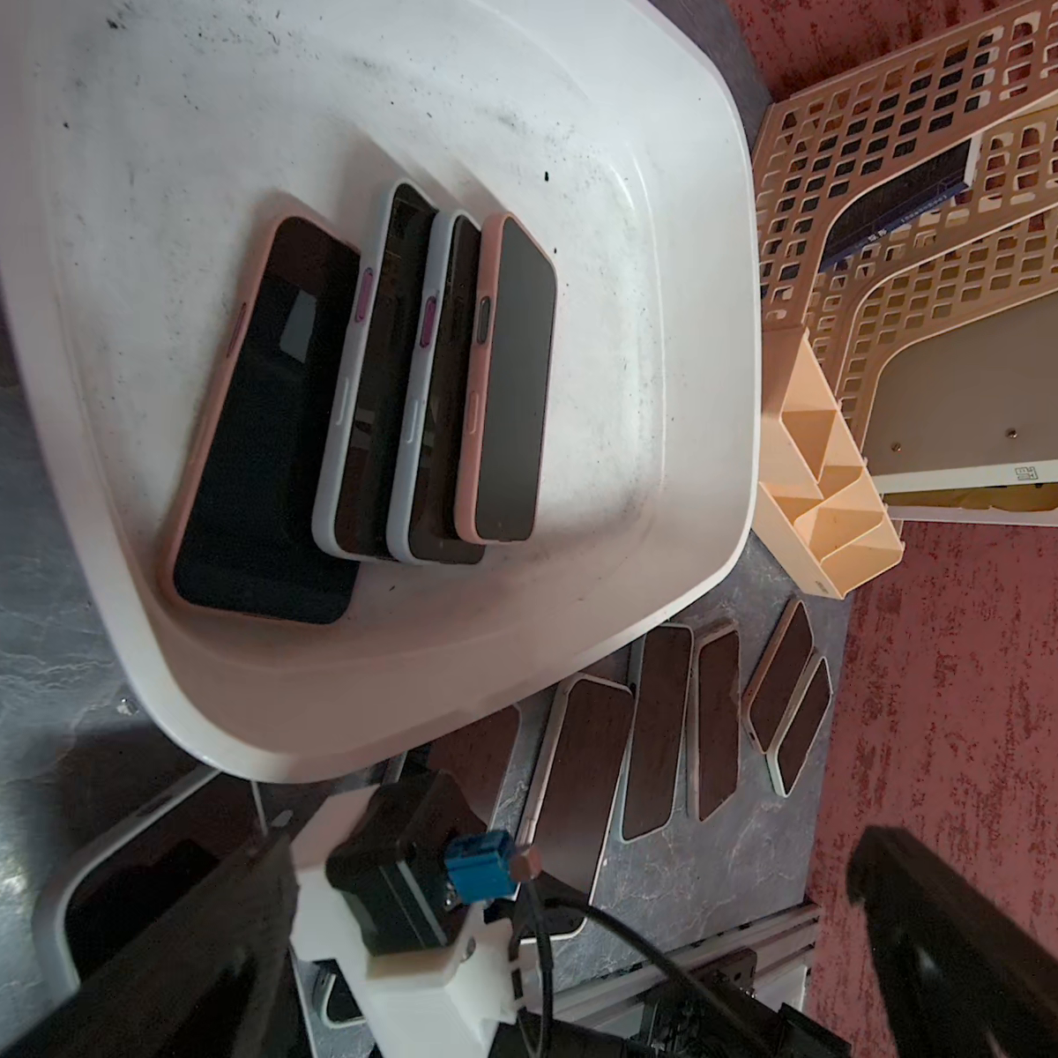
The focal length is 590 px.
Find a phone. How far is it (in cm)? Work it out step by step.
Position in the image: (517, 273)
Endpoints: (492, 542), (522, 226)
Apparent span = sqrt((522 - 492)**2 + (542 - 226)**2) = 317 px
Actual span ~ 14.8 cm
Depth = focal length * actual span / apparent span = 590 * 14.8 / 317 = 27.5 cm
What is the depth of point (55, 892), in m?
0.20
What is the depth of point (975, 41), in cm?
41.8
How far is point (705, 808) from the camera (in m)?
0.51
